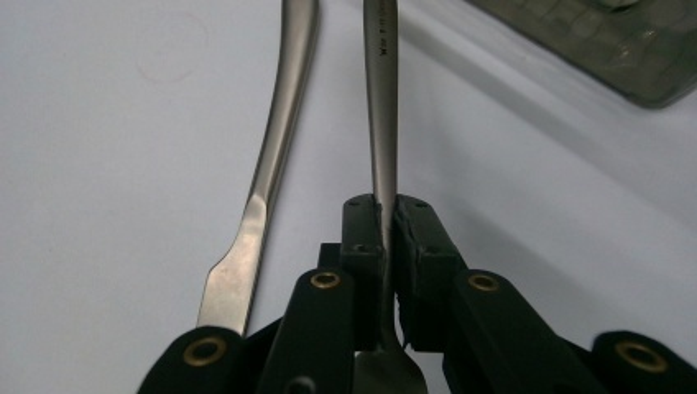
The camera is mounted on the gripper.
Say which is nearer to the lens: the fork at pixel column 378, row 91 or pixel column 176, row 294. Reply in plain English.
That's the fork at pixel column 378, row 91.

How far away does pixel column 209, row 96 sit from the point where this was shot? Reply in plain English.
I'd say 0.167 meters.

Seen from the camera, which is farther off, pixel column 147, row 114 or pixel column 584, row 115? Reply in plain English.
I'd go with pixel column 147, row 114.

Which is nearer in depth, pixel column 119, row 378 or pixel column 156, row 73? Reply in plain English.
I'd say pixel column 119, row 378.

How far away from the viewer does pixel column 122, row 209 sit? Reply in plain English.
0.160 meters from the camera.

